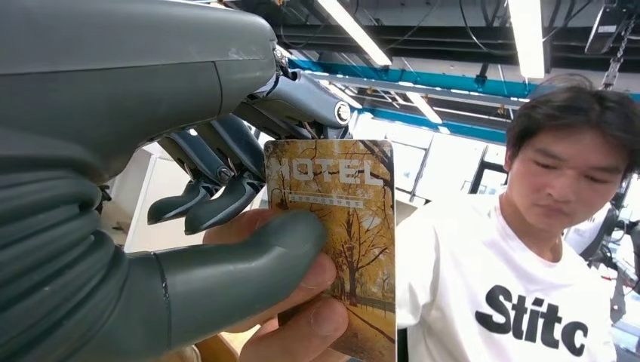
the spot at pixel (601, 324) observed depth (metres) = 0.57
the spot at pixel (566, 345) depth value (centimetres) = 55
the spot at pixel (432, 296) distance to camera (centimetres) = 57
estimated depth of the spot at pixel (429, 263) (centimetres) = 57
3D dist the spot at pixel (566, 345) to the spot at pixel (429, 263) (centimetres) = 26
